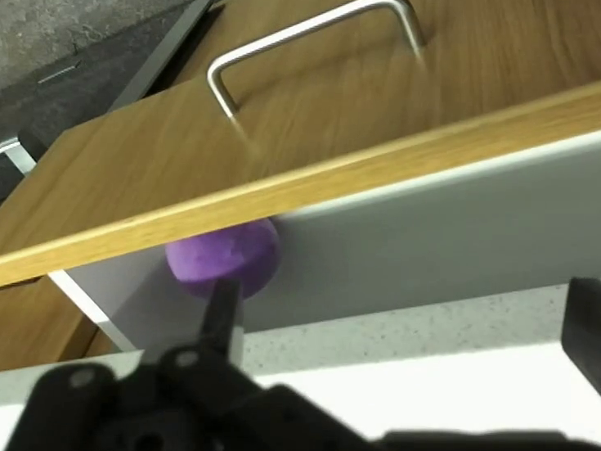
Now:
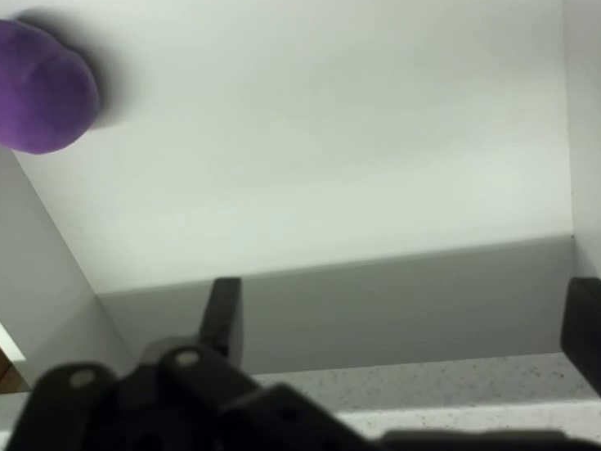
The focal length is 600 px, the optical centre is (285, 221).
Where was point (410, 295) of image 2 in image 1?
[527, 212]
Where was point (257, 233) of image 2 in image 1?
hidden
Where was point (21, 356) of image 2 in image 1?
[105, 317]
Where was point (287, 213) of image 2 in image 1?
hidden
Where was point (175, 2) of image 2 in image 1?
out of view
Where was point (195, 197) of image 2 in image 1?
hidden
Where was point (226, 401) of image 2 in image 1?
on the gripper
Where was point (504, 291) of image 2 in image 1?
out of view
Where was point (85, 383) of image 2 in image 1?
on the gripper
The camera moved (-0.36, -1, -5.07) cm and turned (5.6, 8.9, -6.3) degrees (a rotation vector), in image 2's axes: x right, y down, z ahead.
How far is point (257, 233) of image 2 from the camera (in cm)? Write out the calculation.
In image 1: hidden, so can't triangulate
Estimated depth ≈ 43.2 cm
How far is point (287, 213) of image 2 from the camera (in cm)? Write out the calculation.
In image 1: hidden, so can't triangulate
Estimated depth ≈ 41.8 cm
